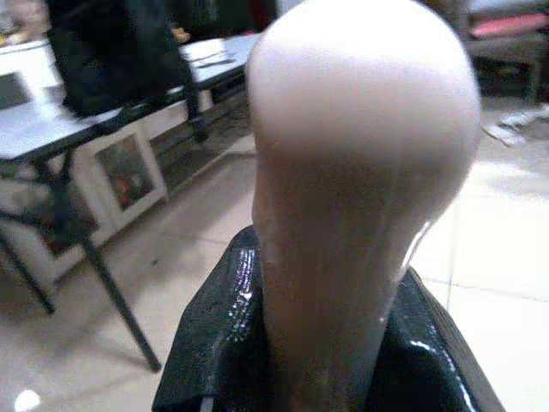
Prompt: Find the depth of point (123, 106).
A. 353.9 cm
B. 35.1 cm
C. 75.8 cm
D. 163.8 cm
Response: C. 75.8 cm

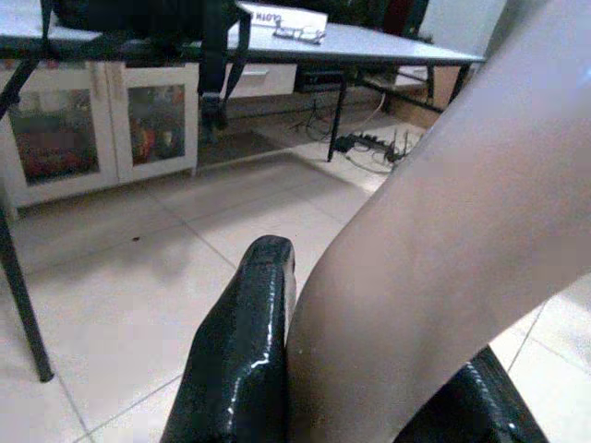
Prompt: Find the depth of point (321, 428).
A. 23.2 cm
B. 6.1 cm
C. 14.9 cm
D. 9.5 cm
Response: B. 6.1 cm

